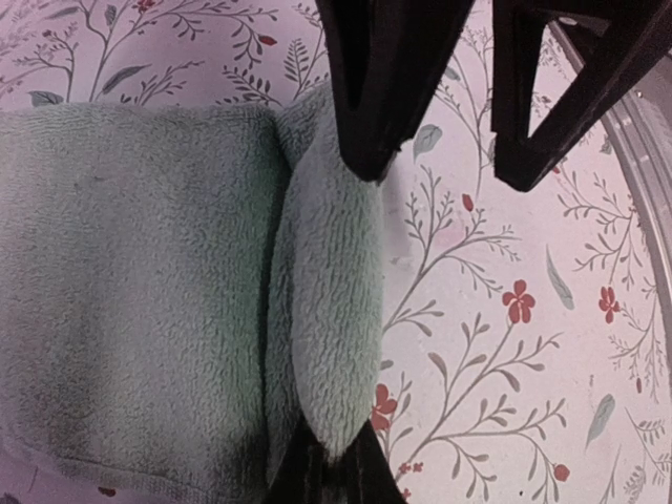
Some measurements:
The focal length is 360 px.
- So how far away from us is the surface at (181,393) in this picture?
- 0.086 m
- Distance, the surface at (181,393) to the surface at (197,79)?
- 0.136 m
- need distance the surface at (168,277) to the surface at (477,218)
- 0.121 m
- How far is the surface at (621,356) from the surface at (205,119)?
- 0.214 m
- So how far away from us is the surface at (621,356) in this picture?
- 0.133 m
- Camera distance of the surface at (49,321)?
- 0.084 m
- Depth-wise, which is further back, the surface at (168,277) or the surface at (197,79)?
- the surface at (197,79)
